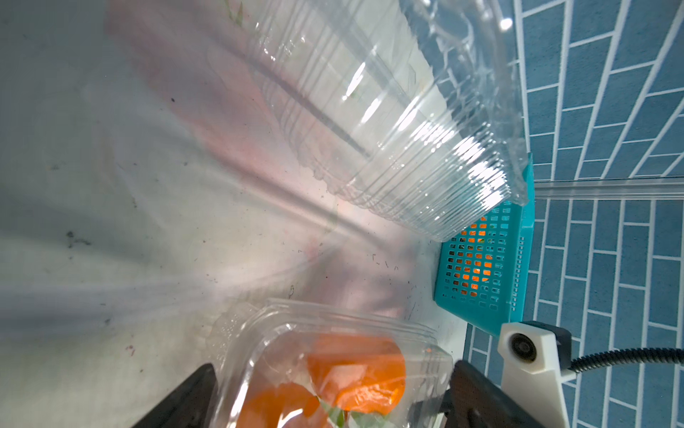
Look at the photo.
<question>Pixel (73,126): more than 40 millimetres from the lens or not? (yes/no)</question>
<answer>yes</answer>
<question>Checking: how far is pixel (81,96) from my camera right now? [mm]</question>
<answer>Pixel (81,96) sits about 90 millimetres away.</answer>
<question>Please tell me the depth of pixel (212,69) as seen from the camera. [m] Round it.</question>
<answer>0.12 metres, roughly.</answer>
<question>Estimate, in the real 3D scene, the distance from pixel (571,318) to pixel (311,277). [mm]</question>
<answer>I get 694 millimetres.</answer>
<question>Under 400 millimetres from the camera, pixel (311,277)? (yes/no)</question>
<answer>yes</answer>
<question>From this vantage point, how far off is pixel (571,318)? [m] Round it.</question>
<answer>Approximately 0.55 metres.</answer>
